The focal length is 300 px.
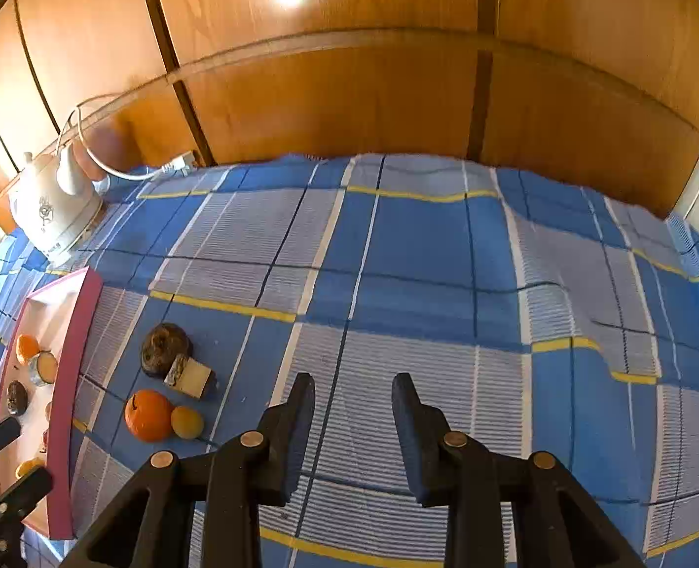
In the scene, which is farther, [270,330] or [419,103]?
[419,103]

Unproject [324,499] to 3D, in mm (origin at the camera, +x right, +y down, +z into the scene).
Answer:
(-15, 128, 148)

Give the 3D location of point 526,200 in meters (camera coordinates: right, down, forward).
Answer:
(0.195, -0.095, 0.287)

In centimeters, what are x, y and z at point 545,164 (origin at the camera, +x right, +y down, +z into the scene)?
(25.4, -16.0, 31.4)

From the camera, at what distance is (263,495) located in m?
0.058

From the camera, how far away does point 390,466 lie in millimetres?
158

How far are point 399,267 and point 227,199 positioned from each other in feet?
0.740

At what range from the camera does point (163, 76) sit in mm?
294

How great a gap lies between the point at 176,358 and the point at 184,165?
33.6 centimetres

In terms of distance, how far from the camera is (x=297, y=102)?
1.070 feet

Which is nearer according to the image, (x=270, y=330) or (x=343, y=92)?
(x=270, y=330)

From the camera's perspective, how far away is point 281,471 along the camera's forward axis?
0.064 meters

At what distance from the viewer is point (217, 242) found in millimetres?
292

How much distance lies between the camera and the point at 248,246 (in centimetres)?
28.1

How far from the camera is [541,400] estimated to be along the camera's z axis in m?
0.166

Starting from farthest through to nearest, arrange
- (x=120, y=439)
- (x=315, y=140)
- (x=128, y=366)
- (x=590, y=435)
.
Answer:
(x=315, y=140), (x=128, y=366), (x=120, y=439), (x=590, y=435)

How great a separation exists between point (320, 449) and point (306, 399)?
0.094m

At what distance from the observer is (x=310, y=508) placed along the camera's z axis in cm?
14.5

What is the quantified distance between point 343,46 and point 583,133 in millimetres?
305

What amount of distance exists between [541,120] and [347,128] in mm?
243

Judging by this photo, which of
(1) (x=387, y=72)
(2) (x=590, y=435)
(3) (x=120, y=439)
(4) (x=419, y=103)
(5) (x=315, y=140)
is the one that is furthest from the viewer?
(5) (x=315, y=140)

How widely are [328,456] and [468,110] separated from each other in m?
0.368
